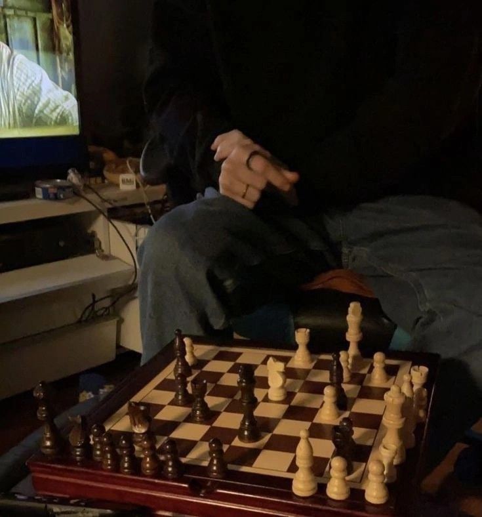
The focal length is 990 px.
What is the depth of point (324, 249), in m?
1.314
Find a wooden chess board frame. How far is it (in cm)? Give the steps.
Position in the image: (238, 482)
Edge pixels: (28, 462), (421, 466)
Span in the image = sqrt((421 - 28)**2 + (466 - 462)**2) = 393 px
Real span ~ 34.5 cm
Distance = focal length * real span / span in the image = 990 * 34.5 / 393 = 86.9 cm
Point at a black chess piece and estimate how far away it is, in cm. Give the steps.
Position in the image: (248, 405)
Edge pixels: (246, 364), (250, 443)
Span in the image = sqrt((250 - 246)**2 + (443 - 364)**2) = 79 px
Real span ~ 7.5 cm
Distance = focal length * real span / span in the image = 990 * 7.5 / 79 = 94.0 cm
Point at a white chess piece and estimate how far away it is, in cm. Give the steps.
Position in the image: (394, 422)
Edge pixels: (393, 384), (396, 464)
Span in the image = sqrt((396 - 393)**2 + (464 - 384)**2) = 80 px
Real span ~ 7.3 cm
Distance = focal length * real span / span in the image = 990 * 7.3 / 80 = 90.3 cm
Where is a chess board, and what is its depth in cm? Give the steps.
Position in the image: (243, 458)
Edge pixels: (30, 465), (423, 426)
Span in the image = sqrt((423 - 30)**2 + (465 - 426)**2) = 395 px
Real span ~ 37.9 cm
Distance = focal length * real span / span in the image = 990 * 37.9 / 395 = 95.0 cm
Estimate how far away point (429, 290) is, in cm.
121.1
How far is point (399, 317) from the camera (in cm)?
122.2
